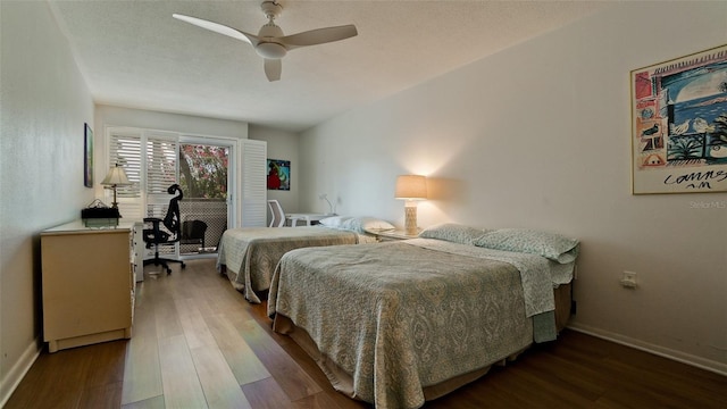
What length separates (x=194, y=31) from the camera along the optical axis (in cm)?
265

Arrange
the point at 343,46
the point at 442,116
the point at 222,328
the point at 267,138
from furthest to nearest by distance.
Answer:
the point at 267,138
the point at 442,116
the point at 343,46
the point at 222,328

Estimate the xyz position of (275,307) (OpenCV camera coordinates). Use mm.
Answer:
(-656, 765, 2426)

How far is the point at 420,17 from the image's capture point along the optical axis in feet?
7.93

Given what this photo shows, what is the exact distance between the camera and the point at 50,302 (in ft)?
6.61

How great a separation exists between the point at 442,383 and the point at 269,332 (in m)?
1.34

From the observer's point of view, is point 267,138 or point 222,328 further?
point 267,138

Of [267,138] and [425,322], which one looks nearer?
[425,322]

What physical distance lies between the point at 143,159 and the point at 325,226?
2910 millimetres

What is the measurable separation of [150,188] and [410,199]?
3967 mm

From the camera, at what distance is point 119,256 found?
2.24m

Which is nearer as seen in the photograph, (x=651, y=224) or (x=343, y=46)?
(x=651, y=224)

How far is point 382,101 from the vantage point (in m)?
4.45

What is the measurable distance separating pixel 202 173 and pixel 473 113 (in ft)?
17.6

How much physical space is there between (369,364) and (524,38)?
9.13 feet

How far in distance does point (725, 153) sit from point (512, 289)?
139 cm

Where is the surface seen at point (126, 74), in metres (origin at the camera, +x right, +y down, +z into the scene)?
(-2.59, -1.42, 3.56)

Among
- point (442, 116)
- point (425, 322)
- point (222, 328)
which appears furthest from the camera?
point (442, 116)

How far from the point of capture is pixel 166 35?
2.71m

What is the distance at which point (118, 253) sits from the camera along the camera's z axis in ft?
7.33

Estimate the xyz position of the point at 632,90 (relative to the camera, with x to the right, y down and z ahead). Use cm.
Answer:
(180, -77, 218)

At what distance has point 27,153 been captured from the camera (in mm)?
1885

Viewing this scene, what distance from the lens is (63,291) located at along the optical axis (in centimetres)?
206
